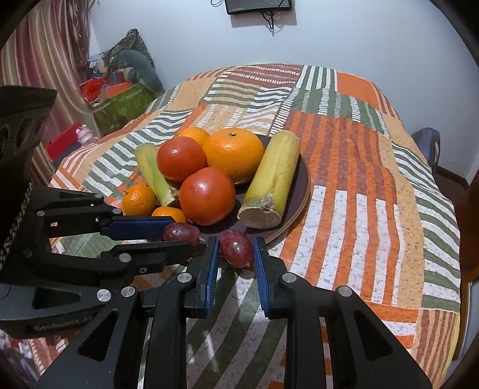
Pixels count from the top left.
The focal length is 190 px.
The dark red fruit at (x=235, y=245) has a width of 2 cm.
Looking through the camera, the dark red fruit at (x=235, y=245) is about 11 cm away.
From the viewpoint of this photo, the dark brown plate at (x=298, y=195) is 16 cm away.
